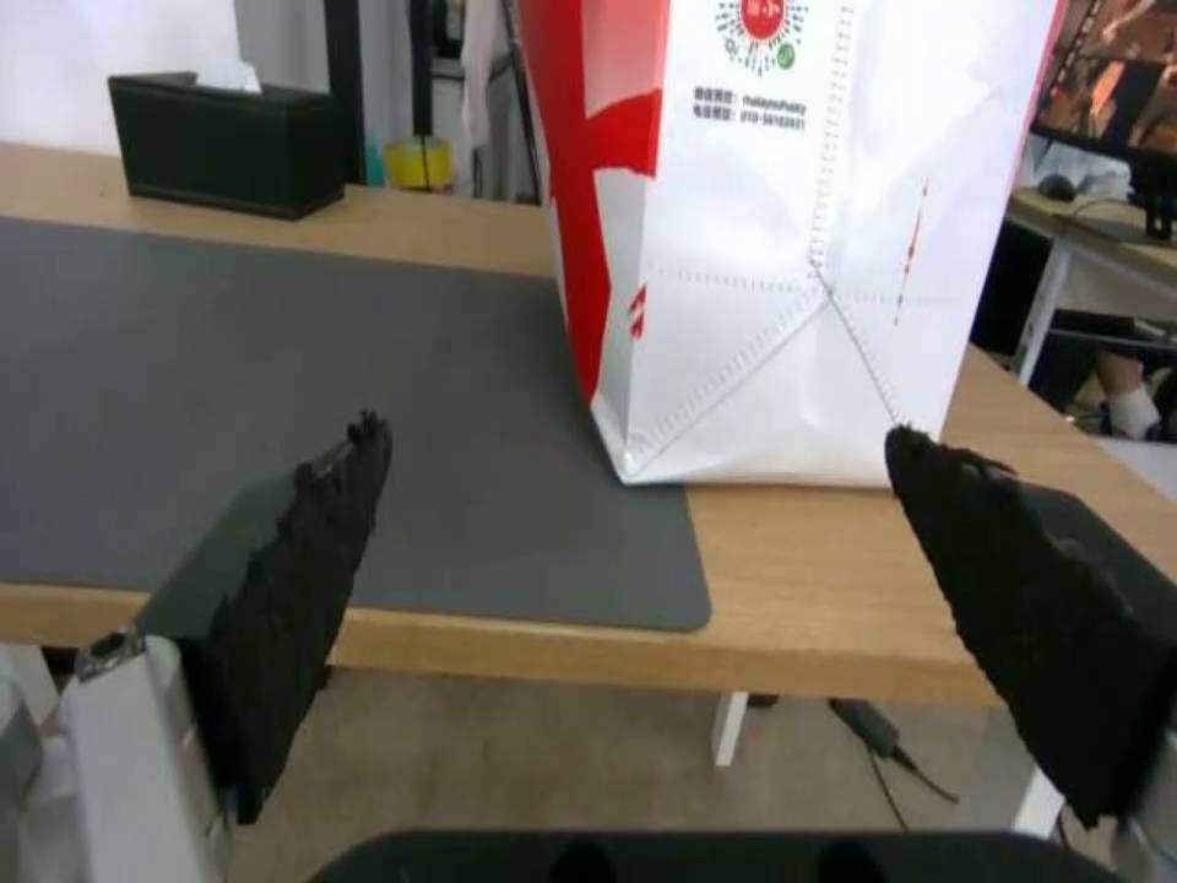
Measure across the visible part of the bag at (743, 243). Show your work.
Physical size: about 23.4 cm
Opposite edges: (556, 243), (994, 243)
Apparent size = 994 - 556 = 438 px
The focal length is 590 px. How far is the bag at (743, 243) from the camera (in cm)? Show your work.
Depth = focal length * physical size / apparent size = 590 * 23.4 / 438 = 31.5 cm
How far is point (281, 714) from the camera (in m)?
0.081
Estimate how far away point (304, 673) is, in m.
0.087
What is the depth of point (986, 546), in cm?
9.1
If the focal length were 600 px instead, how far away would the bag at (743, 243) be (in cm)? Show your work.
Depth = focal length * physical size / apparent size = 600 * 23.4 / 438 = 32.1 cm
